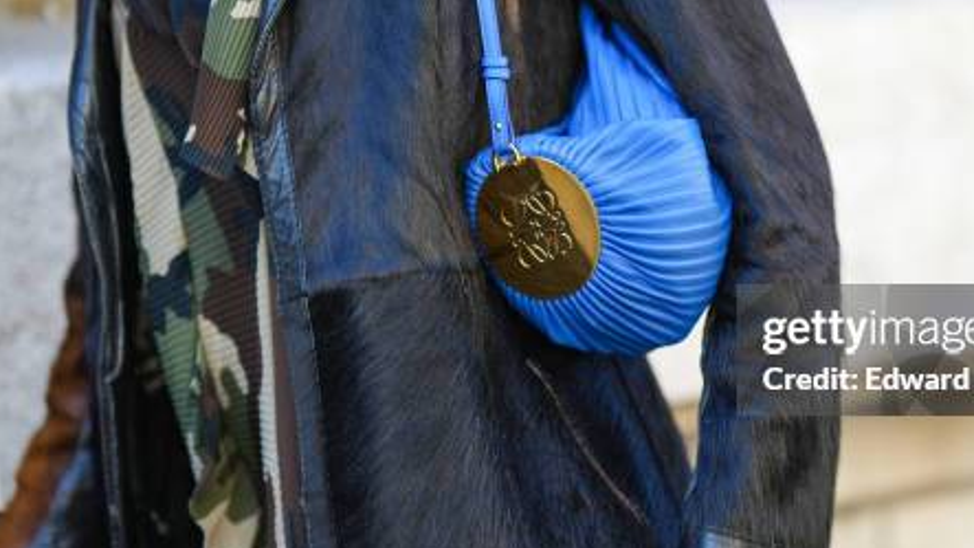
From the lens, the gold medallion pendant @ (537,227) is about 1.43 meters away.
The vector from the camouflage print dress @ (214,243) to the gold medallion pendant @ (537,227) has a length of 0.25 meters.
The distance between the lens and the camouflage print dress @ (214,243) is 1.57 meters.
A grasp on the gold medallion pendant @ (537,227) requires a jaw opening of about 0.08 meters.
